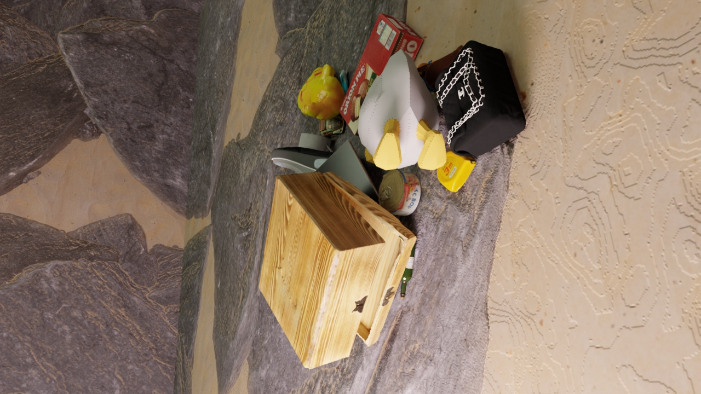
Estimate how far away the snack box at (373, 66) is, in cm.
106.5
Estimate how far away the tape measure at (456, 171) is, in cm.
83.0
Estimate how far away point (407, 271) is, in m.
0.905
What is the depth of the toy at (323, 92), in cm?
126.7
